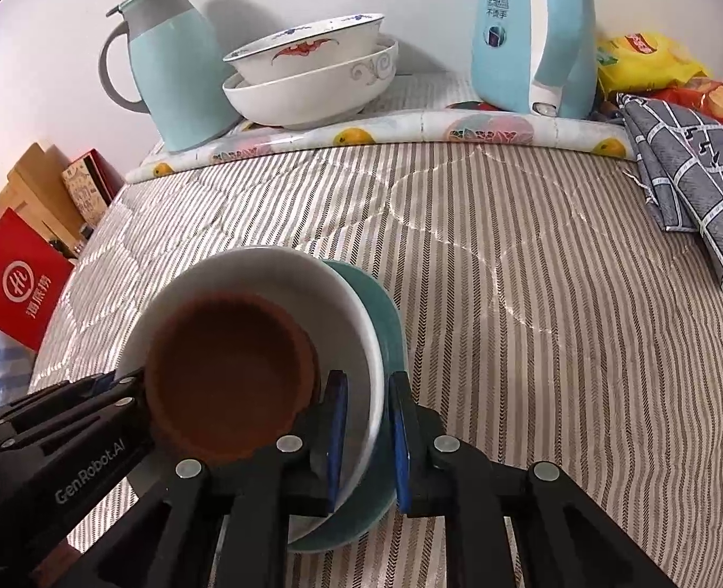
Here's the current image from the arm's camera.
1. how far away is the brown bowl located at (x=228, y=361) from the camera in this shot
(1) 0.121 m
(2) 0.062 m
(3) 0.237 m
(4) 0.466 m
1
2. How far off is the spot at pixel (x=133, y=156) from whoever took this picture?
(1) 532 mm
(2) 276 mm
1
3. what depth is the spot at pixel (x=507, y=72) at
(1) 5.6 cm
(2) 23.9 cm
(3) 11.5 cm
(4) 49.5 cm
2
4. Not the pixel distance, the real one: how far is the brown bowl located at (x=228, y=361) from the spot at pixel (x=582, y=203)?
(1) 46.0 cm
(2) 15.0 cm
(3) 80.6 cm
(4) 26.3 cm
4
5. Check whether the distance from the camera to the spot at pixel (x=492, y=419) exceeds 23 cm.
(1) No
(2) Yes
1
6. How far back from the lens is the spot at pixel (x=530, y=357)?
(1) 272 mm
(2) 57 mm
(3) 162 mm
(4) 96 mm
3
